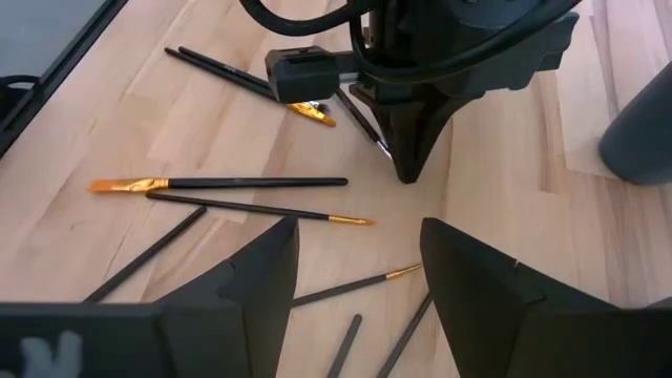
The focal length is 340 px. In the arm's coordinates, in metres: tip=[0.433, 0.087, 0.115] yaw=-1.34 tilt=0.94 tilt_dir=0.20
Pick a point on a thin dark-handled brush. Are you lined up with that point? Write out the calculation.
Thin dark-handled brush: at (259, 209)
Where the gripper would land if lowered vertically: (342, 327)
Error right in the picture ≈ -0.058 m
Error up in the picture ≈ 0.076 m
Picture right, in the arm's axes = (cos(yaw), sin(yaw)) = (cos(-1.34), sin(-1.34)) = (0.229, -0.973)
Picture up, in the arm's axes = (-sin(yaw), cos(yaw)) = (0.973, 0.229)
Move = error right × picture right + error up × picture up = -0.058 × (0.229, -0.973) + 0.076 × (0.973, 0.229) = (0.061, 0.074) m
New position = tip + move = (0.433, 0.087) + (0.061, 0.074) = (0.494, 0.161) m
Distance to move = √(0.061² + 0.074²) = 0.096 m
Lined up (within 0.02 m)? 0.096 ≥ 0.02, so no
